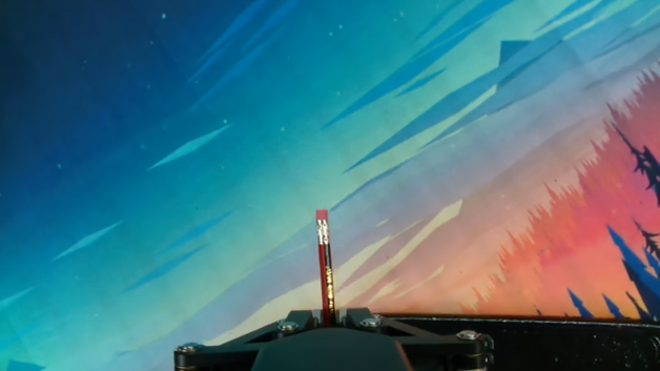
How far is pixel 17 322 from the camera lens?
1.144 feet

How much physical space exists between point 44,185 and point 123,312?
0.109 metres

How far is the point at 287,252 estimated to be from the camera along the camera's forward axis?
332 mm

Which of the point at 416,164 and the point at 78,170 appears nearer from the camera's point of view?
the point at 416,164

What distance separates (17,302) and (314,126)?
9.97 inches

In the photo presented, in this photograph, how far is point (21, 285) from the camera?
349 millimetres

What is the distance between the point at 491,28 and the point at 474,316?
194 mm

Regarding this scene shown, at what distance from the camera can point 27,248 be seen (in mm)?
349

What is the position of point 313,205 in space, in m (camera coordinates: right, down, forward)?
(-0.011, 0.014, 0.331)

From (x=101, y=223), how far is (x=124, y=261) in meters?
0.032

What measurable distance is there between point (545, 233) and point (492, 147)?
6.7 cm

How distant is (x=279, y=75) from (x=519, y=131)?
169 mm

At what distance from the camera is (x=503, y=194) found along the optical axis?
319mm

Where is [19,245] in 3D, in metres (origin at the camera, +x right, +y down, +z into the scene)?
(-0.227, 0.044, 0.349)

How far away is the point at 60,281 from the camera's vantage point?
1.137ft

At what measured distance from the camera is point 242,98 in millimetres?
336

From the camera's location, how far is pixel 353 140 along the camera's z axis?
1.080 feet

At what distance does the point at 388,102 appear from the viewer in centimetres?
32.7

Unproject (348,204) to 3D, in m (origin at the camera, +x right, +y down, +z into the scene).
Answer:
(0.013, 0.013, 0.329)

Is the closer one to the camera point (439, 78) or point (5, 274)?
point (439, 78)
